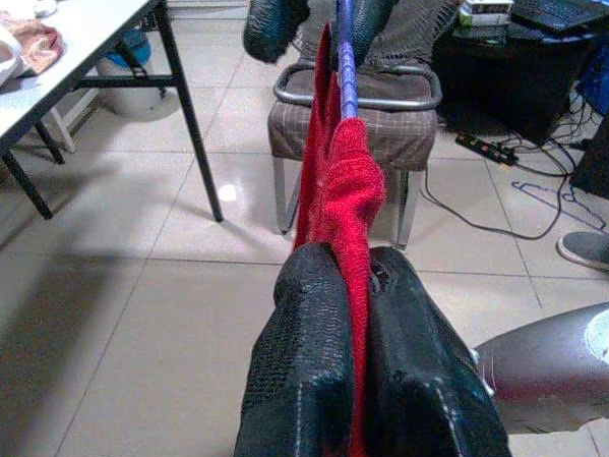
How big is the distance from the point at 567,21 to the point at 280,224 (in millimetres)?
1142

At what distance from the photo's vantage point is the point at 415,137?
3.183 ft

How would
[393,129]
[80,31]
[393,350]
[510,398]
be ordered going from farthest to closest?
[393,129] > [80,31] > [510,398] > [393,350]

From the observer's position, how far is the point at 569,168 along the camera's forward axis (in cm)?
148.2

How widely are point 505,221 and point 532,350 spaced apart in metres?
1.110

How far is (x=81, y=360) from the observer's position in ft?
3.310

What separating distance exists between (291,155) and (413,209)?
1.224 ft

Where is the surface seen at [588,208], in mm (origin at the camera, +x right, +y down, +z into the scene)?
(952, -68, 1346)

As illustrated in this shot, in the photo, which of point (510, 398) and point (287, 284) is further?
point (510, 398)

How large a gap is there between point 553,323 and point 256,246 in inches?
39.77

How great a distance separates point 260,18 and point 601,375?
306 millimetres

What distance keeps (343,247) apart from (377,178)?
0.055ft

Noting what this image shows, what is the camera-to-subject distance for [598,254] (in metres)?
1.182

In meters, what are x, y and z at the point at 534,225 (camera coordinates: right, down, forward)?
(0.739, -0.009, 1.296)

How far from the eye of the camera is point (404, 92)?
1020 mm

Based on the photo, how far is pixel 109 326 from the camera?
3.507 ft

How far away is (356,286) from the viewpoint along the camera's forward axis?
0.071 meters

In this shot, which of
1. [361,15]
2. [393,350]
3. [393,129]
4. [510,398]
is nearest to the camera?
[393,350]

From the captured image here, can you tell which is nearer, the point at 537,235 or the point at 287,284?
the point at 287,284

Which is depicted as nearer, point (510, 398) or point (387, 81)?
point (510, 398)

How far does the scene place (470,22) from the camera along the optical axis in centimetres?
134.8

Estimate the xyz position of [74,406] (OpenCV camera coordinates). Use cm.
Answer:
(-52.3, 40.5, 93.7)

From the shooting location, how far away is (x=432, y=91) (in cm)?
101.6
